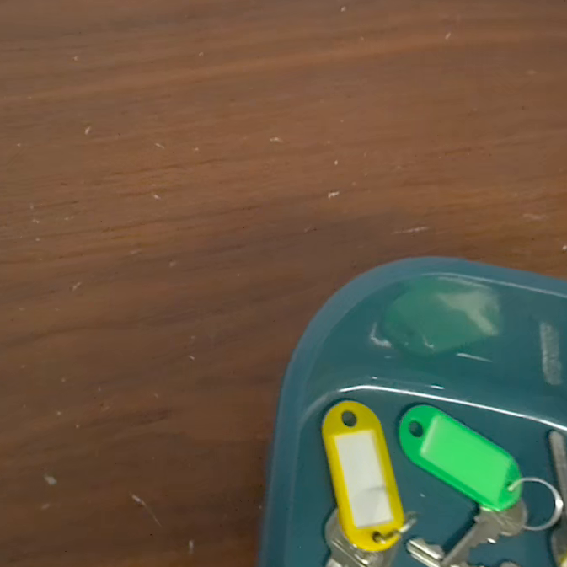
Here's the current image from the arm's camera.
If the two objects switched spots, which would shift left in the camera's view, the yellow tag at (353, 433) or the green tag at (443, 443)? the green tag
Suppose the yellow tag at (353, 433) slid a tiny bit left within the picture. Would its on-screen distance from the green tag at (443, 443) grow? yes
